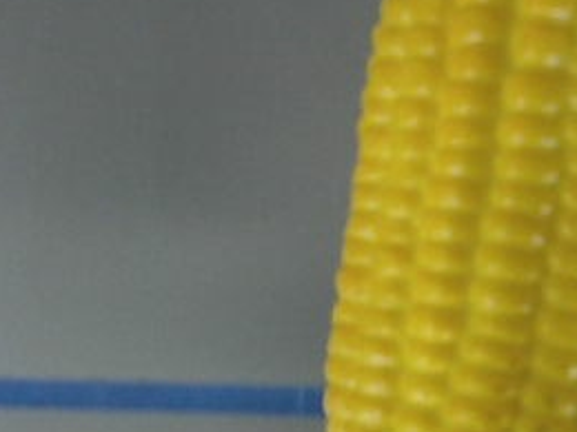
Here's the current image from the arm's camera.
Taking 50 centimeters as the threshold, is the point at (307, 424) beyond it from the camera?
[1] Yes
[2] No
2
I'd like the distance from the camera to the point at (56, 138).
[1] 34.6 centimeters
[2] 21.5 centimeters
1
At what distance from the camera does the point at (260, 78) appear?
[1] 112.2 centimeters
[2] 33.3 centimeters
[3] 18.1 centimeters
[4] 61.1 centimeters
2
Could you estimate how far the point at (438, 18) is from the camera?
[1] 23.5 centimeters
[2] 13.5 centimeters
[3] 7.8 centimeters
2
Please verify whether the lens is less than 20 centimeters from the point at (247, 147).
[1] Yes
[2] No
2
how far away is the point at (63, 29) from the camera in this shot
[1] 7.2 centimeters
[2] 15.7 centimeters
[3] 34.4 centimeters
3
